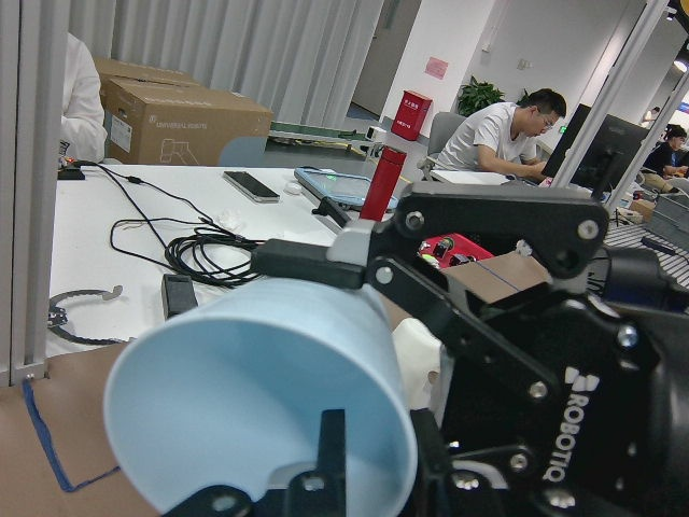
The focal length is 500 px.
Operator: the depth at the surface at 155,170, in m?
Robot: 1.238 m
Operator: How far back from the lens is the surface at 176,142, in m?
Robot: 2.811 m
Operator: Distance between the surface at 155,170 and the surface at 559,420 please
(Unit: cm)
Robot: 124.0 cm
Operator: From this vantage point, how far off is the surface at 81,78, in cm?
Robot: 138.6 cm
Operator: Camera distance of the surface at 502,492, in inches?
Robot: 4.8 in
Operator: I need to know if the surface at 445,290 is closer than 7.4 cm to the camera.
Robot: No
